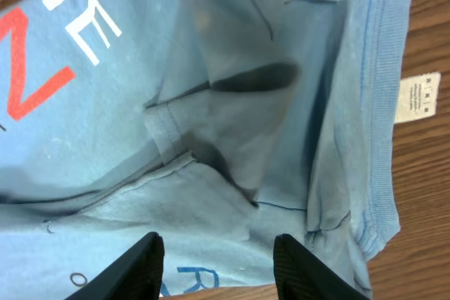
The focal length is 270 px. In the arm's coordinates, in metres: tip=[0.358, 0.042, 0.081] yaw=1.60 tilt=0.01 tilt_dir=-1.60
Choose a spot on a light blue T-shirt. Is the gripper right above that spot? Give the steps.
Light blue T-shirt: pixel (182, 119)
Spot straight below the gripper: (219, 149)
Offset right in the image ≈ -0.022 m
Offset up in the image ≈ 0.019 m
Image right, in the arm's axes = (cos(yaw), sin(yaw)) = (cos(1.60), sin(1.60)) = (-0.029, 1.000)
Image up, in the arm's axes = (-sin(yaw), cos(yaw)) = (-1.000, -0.029)
Move = offset right · image right + offset up · image up = -0.022 · (-0.029, 1.000) + 0.019 · (-1.000, -0.029) = (-0.018, -0.023) m
Goal = tip + move = (0.358, 0.042) + (-0.018, -0.023) = (0.340, 0.019) m
Length of the move = √((-0.018)² + (-0.023)²) = 0.029 m
Lined up (within 0.02 m)? 0.029 ≥ 0.02, so no
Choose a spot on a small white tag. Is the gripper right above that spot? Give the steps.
Small white tag: pixel (418, 87)
Spot straight below the gripper: (219, 149)
Offset right in the image ≈ 0.115 m
Offset up in the image ≈ 0.040 m
Image right, in the arm's axes = (cos(yaw), sin(yaw)) = (cos(1.60), sin(1.60)) = (-0.029, 1.000)
Image up, in the arm's axes = (-sin(yaw), cos(yaw)) = (-1.000, -0.029)
Move = offset right · image right + offset up · image up = 0.115 · (-0.029, 1.000) + 0.040 · (-1.000, -0.029) = (-0.043, 0.114) m
Goal = tip + move = (0.358, 0.042) + (-0.043, 0.114) = (0.315, 0.156) m
Length of the move = √((-0.043)² + 0.114²) = 0.122 m
Lined up (within 0.02 m)? 0.122 ≥ 0.02, so no
